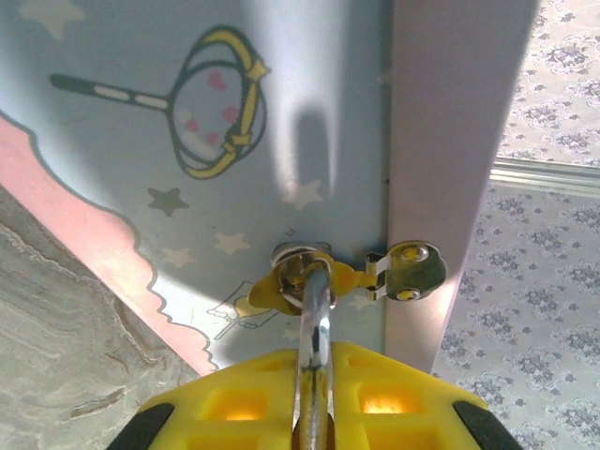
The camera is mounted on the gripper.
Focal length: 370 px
estimated depth of the little brass hasp at (300, 272): 3 inches
further back: the spot at pixel (513, 336) or the spot at pixel (77, 422): the spot at pixel (513, 336)
farther object (the spot at pixel (70, 284) | the silver shackle at (316, 319)): the spot at pixel (70, 284)
depth order the spot at pixel (309, 410) vs the spot at pixel (494, 369) - farther: the spot at pixel (494, 369)
closer to viewer the spot at pixel (348, 378) vs the spot at pixel (31, 232): the spot at pixel (348, 378)
direct distance the little brass hasp at (300, 272)–the spot at pixel (494, 369): 26 inches
d(the spot at pixel (31, 232), the silver shackle at (316, 319)): 4 inches
